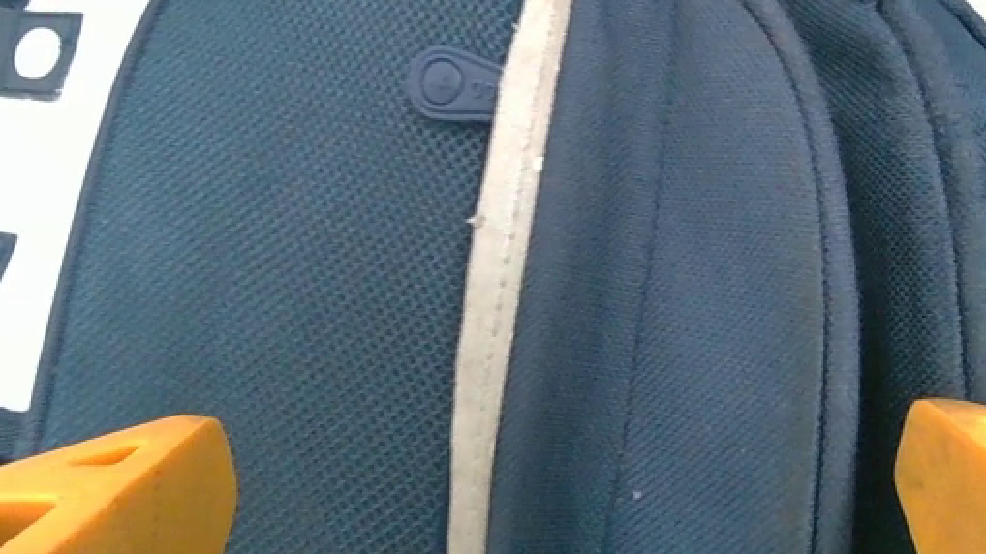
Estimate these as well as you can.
keeping the gripper still, which horizontal direction in the frame should the backpack located at (711,285) go to line up with it? Answer: left
So, is the small oval badge located at (448,82) more than 50 mm away from the straight line the gripper's pointing along? Answer: no
To land on the backpack located at (711,285), should the small oval badge located at (448,82) move up or down on screen? Answer: down
